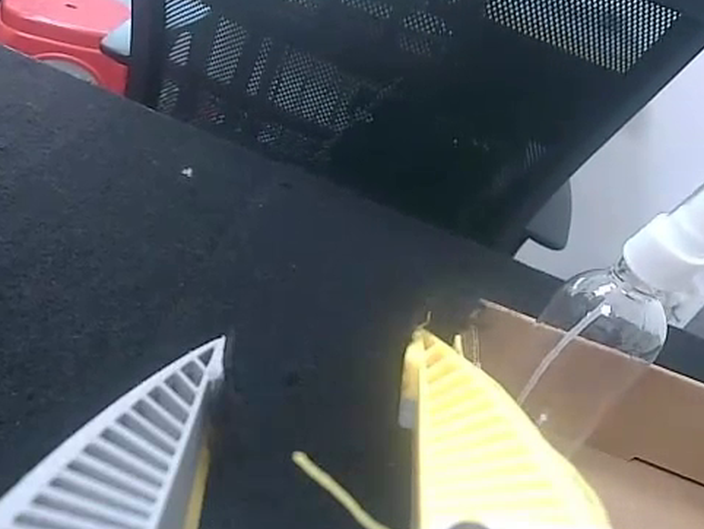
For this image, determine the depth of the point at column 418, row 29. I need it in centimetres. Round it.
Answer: About 53 cm.
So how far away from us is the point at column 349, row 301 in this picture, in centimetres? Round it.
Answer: About 35 cm.
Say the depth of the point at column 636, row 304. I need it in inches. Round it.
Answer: About 9 in.
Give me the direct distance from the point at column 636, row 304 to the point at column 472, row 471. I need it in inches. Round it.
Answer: About 7 in.
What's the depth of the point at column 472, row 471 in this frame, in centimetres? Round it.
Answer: About 9 cm.
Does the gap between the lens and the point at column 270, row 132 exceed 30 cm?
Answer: Yes.
